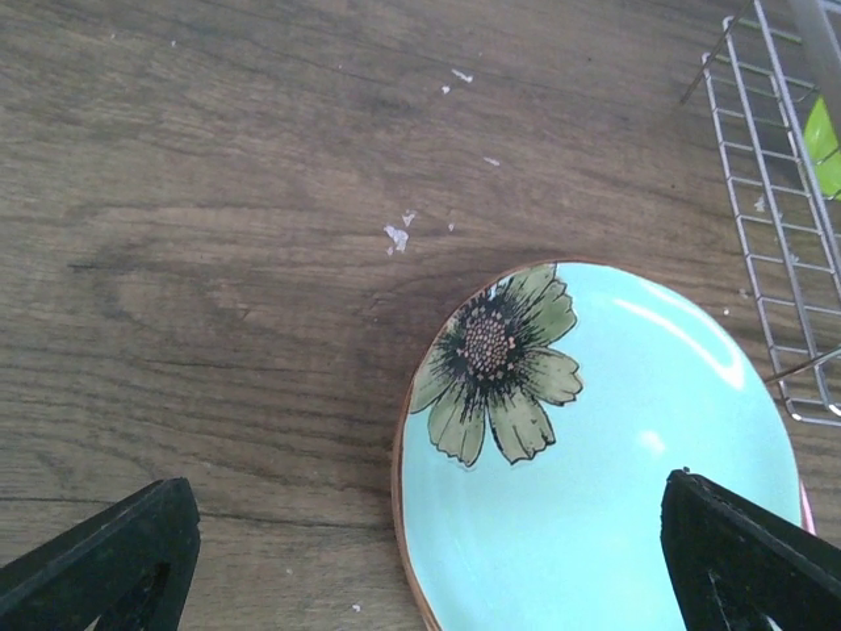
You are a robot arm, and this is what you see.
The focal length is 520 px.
Query: how much do we shift the wrist sideways to center the fingers on the mint plate seen at (x=605, y=447)
No need to be exact.
Result: Probably 8 cm right.
Query: Would moving the gripper 20 cm in its pointing direction leave it still before the mint plate seen at (x=605, y=447)? Yes or no?
Result: no
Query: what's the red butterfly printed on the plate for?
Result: there's no red butterfly on the plate, the printed design is a greenish flower with a dark center.
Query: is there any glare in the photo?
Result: yes, light is reflecting off the shiny plate near its right side.
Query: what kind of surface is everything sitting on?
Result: it's a brown wood-grain surface with a few small pale flecks on it.
